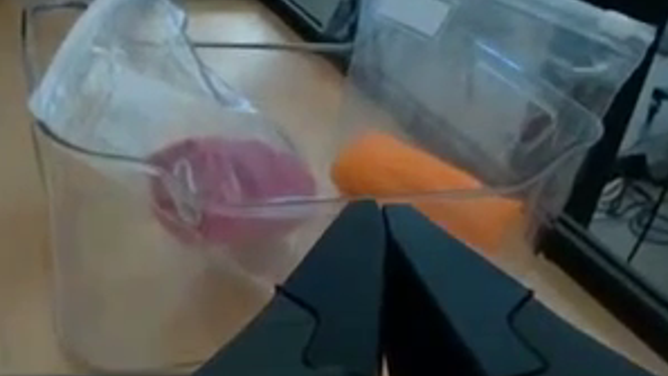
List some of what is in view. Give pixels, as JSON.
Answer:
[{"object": "clear bag", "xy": [495, 57]}]

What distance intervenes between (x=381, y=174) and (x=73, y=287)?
0.559ft

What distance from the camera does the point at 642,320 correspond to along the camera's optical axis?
1.295 feet

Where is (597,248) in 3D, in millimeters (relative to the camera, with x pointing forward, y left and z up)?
(431, -151, -34)

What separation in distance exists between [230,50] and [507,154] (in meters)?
0.314

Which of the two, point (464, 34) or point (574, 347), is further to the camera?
point (464, 34)

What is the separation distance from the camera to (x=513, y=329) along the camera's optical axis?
70 mm

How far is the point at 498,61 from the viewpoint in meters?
0.394

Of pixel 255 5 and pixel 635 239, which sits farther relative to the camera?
pixel 635 239

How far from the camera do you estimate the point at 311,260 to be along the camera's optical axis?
86mm

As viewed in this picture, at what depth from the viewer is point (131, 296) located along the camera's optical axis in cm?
34.1

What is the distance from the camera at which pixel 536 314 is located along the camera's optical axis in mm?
73

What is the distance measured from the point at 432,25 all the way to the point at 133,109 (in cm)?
19.9

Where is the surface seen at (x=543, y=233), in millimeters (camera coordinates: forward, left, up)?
(434, -121, -25)

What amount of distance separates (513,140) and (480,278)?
32.6cm

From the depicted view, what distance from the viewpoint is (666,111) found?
10.090 ft

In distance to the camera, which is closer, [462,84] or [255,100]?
[462,84]

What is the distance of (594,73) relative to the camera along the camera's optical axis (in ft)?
1.201
